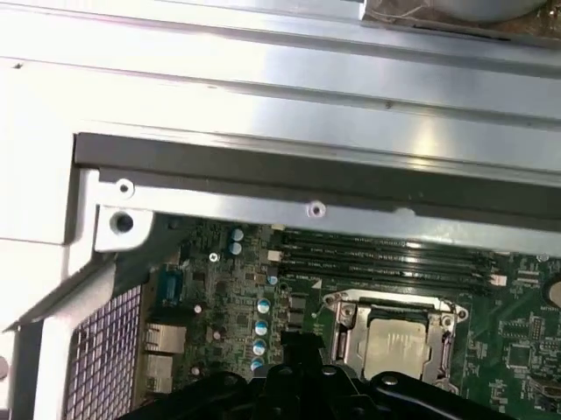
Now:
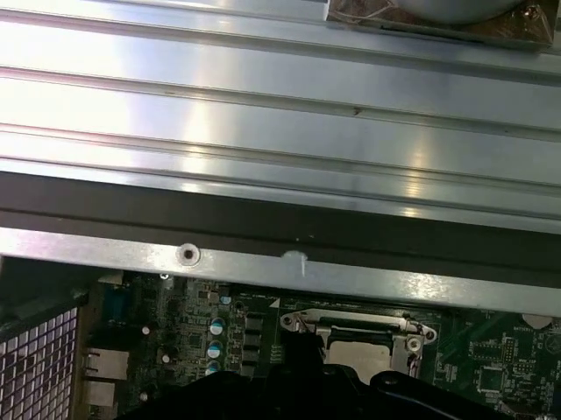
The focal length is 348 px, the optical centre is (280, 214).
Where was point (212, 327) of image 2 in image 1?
[259, 306]
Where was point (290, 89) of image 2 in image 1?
[327, 84]
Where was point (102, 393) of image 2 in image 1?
[161, 365]
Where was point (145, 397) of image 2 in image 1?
[196, 372]
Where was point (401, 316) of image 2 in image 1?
[435, 296]
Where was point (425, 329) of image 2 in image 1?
[458, 308]
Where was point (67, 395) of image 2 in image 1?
[131, 366]
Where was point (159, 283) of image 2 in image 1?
[207, 265]
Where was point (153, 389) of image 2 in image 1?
[202, 366]
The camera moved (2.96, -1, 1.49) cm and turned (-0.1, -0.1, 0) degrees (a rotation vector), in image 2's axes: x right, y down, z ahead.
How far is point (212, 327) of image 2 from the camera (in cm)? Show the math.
Match in image 1: (259, 306)
Lens distortion: small
With the camera's turn undone = (259, 306) rotated by (0.1, 0.1, 0) degrees = (260, 305)
Parallax in x = 260 - 212 = 48 px
Pixels from centre = 260 - 280 = -20 px
Depth = (focal length × move right - pixels from centre × move ahead) / parallax = (348 × 2.96 - (-20) × 1.49) / 48 = (1030.08 - (-29.8)) / 48 = 1059.88 / 48 = 22.1 cm
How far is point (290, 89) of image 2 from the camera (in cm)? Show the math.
Match in image 1: (327, 84)
Lens distortion: small
With the camera's turn undone = (327, 84) rotated by (0.1, 0.1, 0) degrees = (328, 83)
Parallax in x = 328 - 290 = 38 px
Pixels from centre = 328 - 280 = 48 px
Depth = (focal length × move right - pixels from centre × move ahead) / parallax = (348 × 2.96 - 48 × 1.49) / 38 = (1030.08 - 71.52) / 38 = 958.56 / 38 = 25.2 cm
